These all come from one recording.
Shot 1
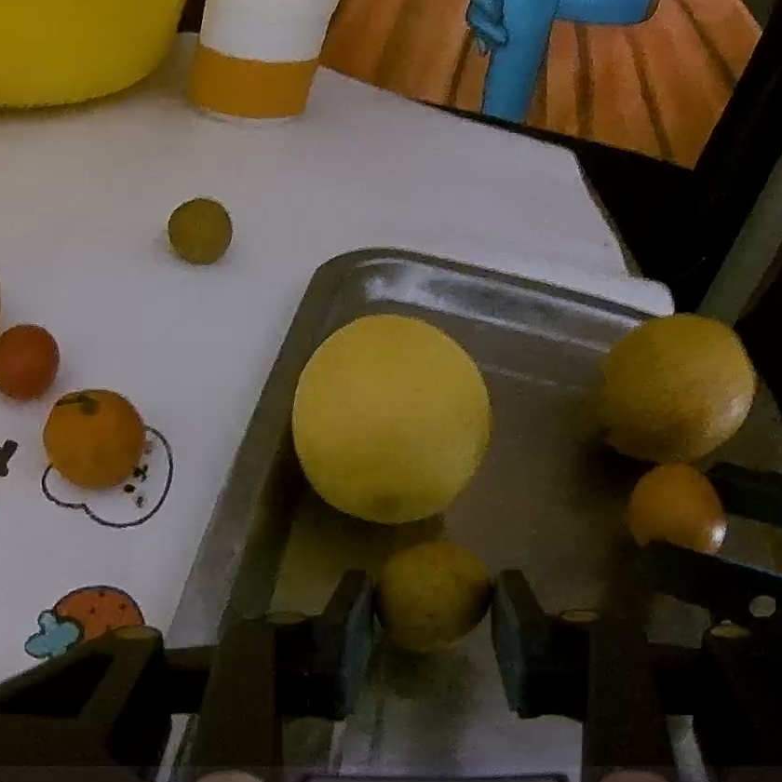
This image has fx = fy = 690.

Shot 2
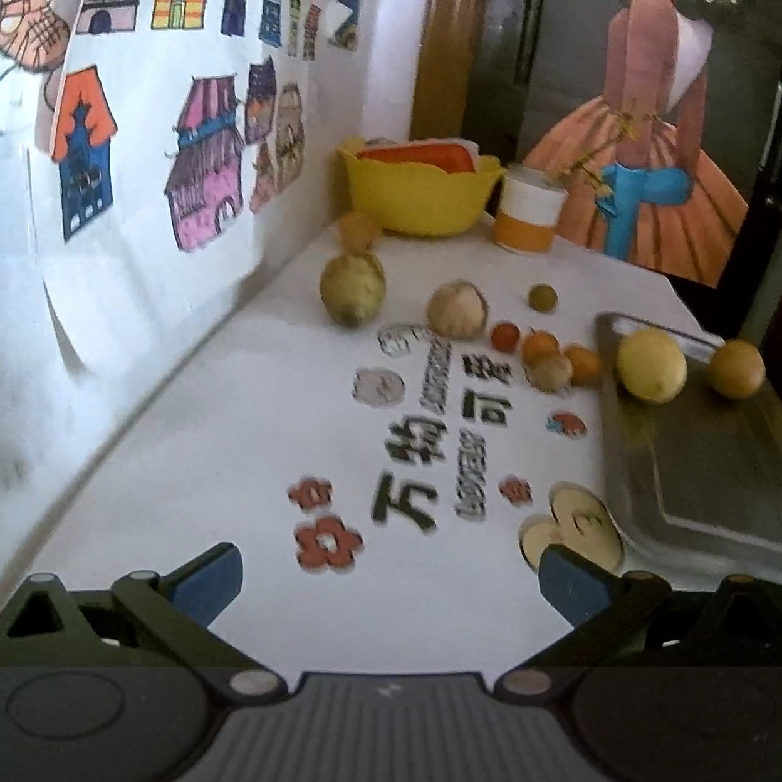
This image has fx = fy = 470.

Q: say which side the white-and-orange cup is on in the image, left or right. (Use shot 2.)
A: right
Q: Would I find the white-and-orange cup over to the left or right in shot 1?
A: left
